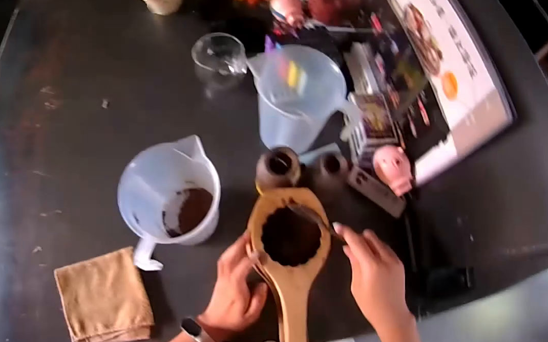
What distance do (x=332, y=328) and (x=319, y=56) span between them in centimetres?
48.8

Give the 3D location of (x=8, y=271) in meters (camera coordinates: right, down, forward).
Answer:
(-0.485, 0.167, 0.407)

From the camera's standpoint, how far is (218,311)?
0.40 metres

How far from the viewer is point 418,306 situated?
464 millimetres

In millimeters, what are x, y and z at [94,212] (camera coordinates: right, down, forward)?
(-319, 67, 496)

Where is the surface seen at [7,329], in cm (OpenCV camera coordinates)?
(-49.2, 28.1, 37.4)

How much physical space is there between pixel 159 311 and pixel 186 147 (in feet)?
0.86

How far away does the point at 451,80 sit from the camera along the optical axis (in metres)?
0.33

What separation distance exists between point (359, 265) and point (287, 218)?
0.357 feet

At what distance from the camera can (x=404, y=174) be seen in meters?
0.45

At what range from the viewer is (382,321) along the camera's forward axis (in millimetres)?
326

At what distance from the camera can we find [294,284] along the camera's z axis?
365 mm

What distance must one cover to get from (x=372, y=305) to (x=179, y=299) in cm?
28.9

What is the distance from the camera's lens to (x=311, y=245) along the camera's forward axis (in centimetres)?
39.0

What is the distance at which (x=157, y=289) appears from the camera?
17.37 inches

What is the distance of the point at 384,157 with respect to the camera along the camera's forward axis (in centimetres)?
45.1

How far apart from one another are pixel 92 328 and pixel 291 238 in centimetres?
34.9
